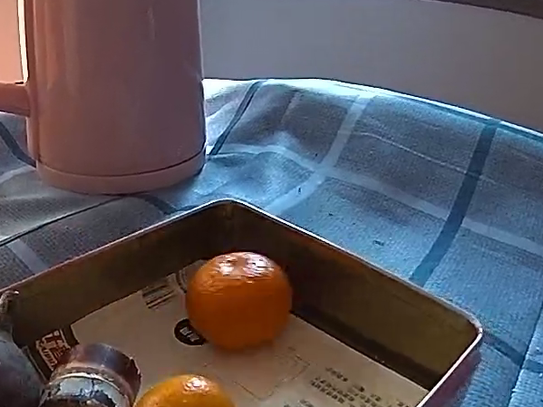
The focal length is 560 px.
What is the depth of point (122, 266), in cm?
25.7
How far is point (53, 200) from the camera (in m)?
0.380
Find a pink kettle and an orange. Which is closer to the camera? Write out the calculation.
Pink kettle: pixel (108, 96), depth ~ 37.0 cm
Orange: pixel (239, 296), depth ~ 24.0 cm
Compare the depths: 24.0 < 37.0
Answer: orange
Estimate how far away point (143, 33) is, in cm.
35.5
